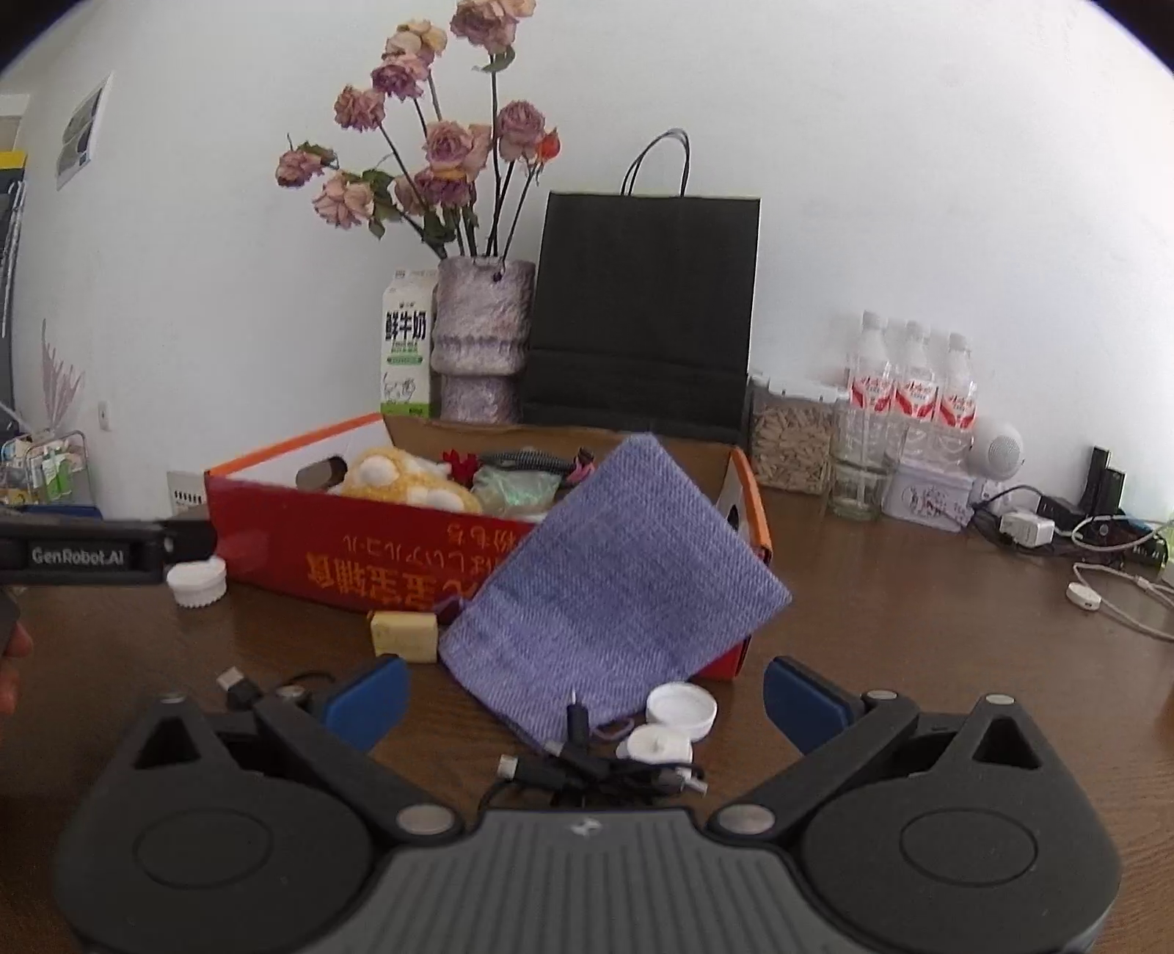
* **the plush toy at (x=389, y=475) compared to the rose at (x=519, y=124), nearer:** plush toy
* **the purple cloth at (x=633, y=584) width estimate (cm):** 13
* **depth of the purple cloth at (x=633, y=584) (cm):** 24
